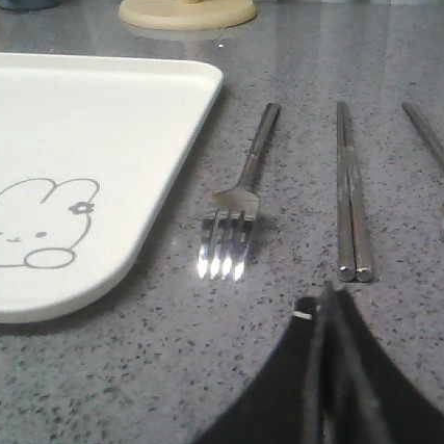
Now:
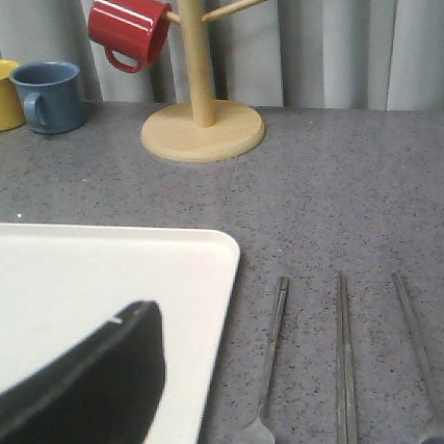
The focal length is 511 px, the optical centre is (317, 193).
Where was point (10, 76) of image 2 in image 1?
out of view
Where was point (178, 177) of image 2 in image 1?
[157, 38]
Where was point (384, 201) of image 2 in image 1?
[390, 57]
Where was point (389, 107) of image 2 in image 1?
[393, 2]
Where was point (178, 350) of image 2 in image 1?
[144, 150]
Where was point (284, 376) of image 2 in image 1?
[273, 172]
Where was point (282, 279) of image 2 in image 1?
[272, 104]
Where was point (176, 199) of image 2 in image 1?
[153, 52]
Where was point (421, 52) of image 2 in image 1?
out of view
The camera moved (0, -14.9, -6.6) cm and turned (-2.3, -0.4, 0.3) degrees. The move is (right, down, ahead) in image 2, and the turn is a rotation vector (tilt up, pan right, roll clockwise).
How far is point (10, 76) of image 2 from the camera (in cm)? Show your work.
In image 1: out of view, so can't triangulate
Depth ≈ 59.6 cm
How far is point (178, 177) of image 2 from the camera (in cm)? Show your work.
In image 1: (157, 38)
Lens distortion: small
Corrected for the turn = (157, 38) rotated by (2.3, 0.4, -0.3) degrees = (158, 17)
Disparity in y = 17 − 177 = -160 px
Pixels from centre = 17 − 193 = -176 px
Depth = (focal length × move down − pixels from centre × move ahead) / disparity = (511 × (-14.9) − (-176) × (-6.6)) / (-160) = (-7613.9 − 1161.6) / (-160) = -8775.5 / (-160) = 54.8 cm
